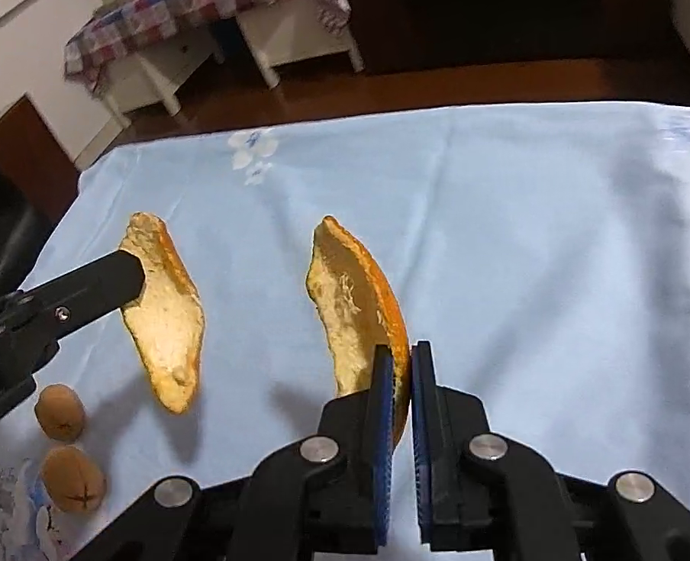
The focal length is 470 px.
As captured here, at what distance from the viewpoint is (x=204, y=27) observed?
6.035 feet

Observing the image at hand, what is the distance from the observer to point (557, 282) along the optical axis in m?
0.192

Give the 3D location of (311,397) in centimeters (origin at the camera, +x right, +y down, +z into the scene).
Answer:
(-1.6, 5.3, 20.8)

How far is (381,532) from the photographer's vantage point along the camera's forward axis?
0.071 m

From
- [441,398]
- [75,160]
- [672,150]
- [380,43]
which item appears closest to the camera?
[441,398]

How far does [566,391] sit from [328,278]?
0.102m

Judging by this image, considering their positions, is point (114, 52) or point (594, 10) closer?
point (594, 10)

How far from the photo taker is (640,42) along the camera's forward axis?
0.934 m

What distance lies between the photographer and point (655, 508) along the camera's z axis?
0.056 metres

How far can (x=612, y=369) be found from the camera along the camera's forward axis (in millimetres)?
159

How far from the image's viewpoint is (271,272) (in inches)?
10.41

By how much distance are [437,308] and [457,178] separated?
8.1 centimetres

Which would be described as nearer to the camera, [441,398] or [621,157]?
[441,398]

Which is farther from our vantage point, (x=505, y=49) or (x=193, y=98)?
(x=193, y=98)

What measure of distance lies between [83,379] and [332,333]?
223 mm

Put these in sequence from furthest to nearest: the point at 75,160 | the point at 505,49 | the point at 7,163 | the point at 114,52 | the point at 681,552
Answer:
1. the point at 75,160
2. the point at 114,52
3. the point at 505,49
4. the point at 7,163
5. the point at 681,552

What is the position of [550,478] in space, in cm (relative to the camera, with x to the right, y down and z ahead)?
(3.3, 3.4, 6.8)

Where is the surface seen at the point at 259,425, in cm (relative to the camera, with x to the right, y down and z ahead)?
(-4.1, 6.7, 20.9)

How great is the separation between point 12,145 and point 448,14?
1.171 metres

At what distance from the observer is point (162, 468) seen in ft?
0.689

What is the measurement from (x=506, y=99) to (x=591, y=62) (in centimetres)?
28.9

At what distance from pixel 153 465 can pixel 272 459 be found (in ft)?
0.561

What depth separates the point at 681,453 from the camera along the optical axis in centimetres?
12.3
